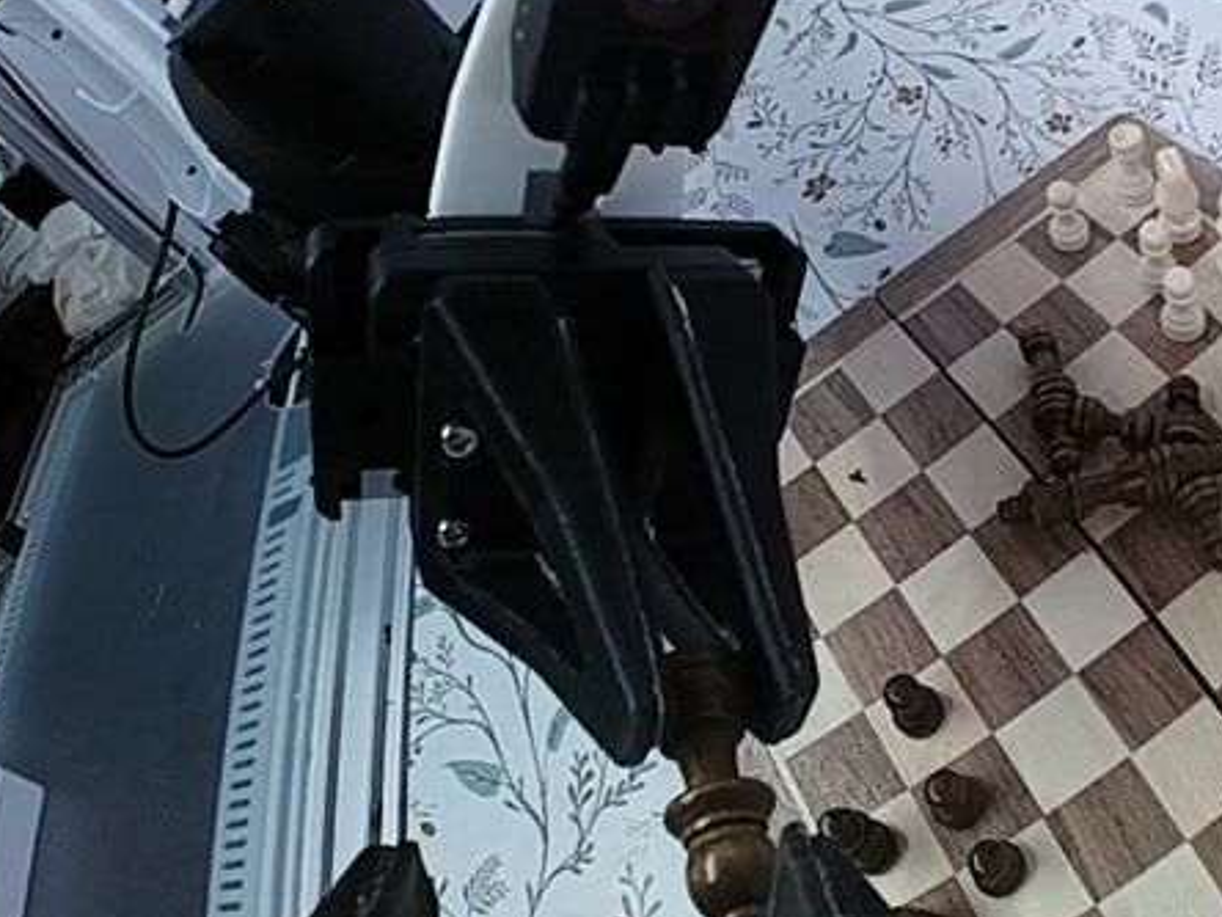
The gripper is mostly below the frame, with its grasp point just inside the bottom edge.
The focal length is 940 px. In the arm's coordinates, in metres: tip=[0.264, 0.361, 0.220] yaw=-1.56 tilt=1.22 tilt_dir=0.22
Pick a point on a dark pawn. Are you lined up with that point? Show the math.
Dark pawn: at (917, 711)
Where the gripper would land if it went straight down: (677, 907)
Error right in the image: about 0.011 m
Error up in the image: about 0.075 m
Image right, in the arm's axes = (cos(yaw), sin(yaw)) = (cos(-1.56), sin(-1.56)) = (0.011, -1.000)
Image up, in the arm's axes = (-sin(yaw), cos(yaw)) = (1.000, 0.011)
Move = error right * image right + error up * image up = 0.011 * (0.011, -1.000) + 0.075 * (1.000, 0.011) = (0.075, -0.010) m
Goal = tip + move = (0.264, 0.361) + (0.075, -0.010) = (0.339, 0.351) m
Distance to move = sqrt(0.075^2 + (-0.010)^2) = 0.076 m
Lined up (within 0.02 m)? 0.076 >= 0.02, so no
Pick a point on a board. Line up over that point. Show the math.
Board: at (1217, 753)
Where the gripper would land if it went straight down: (677, 907)
Error right in the image: about 0.091 m
Error up in the image: about 0.037 m
Image right, in the arm's axes = (cos(yaw), sin(yaw)) = (cos(-1.56), sin(-1.56)) = (0.011, -1.000)
Image up, in the arm's axes = (-sin(yaw), cos(yaw)) = (1.000, 0.011)
Move = error right * image right + error up * image up = 0.091 * (0.011, -1.000) + 0.037 * (1.000, 0.011) = (0.038, -0.091) m
Goal = tip + move = (0.264, 0.361) + (0.038, -0.091) = (0.302, 0.270) m
Distance to move = sqrt(0.038^2 + (-0.091)^2) = 0.099 m
Lined up before the move (within 0.02 m)? 0.099 >= 0.02, so no
